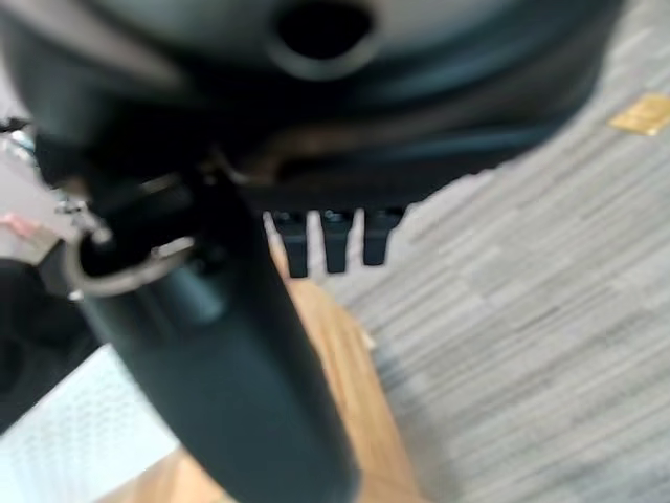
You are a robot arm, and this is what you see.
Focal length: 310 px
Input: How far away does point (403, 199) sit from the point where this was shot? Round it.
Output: 6cm
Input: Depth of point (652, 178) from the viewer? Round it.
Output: 58cm
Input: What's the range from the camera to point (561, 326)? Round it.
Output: 54cm
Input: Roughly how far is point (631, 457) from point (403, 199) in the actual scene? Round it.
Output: 57cm
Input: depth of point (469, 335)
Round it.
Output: 64cm
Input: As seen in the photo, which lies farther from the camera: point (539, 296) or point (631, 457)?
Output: point (539, 296)
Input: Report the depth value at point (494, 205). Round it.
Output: 78cm
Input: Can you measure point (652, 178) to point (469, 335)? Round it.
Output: 44cm
